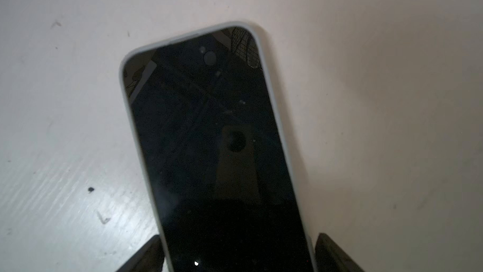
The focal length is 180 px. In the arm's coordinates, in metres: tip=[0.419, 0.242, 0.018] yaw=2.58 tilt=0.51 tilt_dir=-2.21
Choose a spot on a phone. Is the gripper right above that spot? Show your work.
Phone: pixel (199, 100)
Spot straight below the gripper: (237, 245)
Gap right in the picture ≈ -0.019 m
Gap up in the picture ≈ 0.072 m
Picture right, in the arm's axes = (cos(yaw), sin(yaw)) = (cos(2.58), sin(2.58)) = (-0.846, 0.533)
Picture up, in the arm's axes = (-sin(yaw), cos(yaw)) = (-0.533, -0.846)
Move = gap right × picture right + gap up × picture up = -0.019 × (-0.846, 0.533) + 0.072 × (-0.533, -0.846) = (-0.022, -0.071) m
Goal = tip + move = (0.419, 0.242) + (-0.022, -0.071) = (0.397, 0.171) m
Length of the move = √((-0.022)² + (-0.071)²) = 0.074 m
Lined up (within 0.02 m)? 0.074 ≥ 0.02, so no
